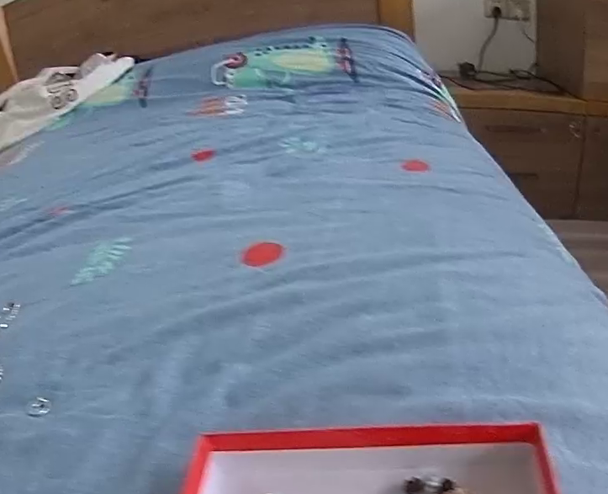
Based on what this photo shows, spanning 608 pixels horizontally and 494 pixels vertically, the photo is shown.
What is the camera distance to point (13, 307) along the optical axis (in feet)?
1.729

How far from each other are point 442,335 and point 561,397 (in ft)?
0.345

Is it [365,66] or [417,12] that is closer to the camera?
[365,66]

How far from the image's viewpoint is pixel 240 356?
40.2cm

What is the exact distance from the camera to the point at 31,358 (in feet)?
1.442

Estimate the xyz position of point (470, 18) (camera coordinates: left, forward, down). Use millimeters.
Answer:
(-573, 1679, -855)

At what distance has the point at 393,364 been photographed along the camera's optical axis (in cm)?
37.1

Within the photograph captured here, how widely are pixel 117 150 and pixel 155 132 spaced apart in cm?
9.6

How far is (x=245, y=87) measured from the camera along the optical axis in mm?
1308

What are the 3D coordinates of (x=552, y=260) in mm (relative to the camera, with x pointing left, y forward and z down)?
(-262, 508, 2)

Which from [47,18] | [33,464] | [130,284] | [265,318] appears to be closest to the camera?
[33,464]

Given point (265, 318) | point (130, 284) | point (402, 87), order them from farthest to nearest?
point (402, 87), point (130, 284), point (265, 318)

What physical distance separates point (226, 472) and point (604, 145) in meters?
1.618

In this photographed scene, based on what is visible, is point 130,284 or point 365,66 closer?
point 130,284

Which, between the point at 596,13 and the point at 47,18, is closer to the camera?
the point at 596,13

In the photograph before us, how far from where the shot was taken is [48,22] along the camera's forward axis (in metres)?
1.664

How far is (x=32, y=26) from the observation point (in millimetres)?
1668

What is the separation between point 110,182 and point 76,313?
39.9 cm

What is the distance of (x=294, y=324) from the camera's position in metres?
0.429

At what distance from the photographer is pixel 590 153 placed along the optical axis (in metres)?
1.486

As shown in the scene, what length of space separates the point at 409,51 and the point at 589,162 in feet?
2.189

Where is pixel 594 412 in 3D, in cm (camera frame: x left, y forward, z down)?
(-20.4, 30.8, 10.4)

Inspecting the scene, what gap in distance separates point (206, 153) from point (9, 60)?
1.417 metres
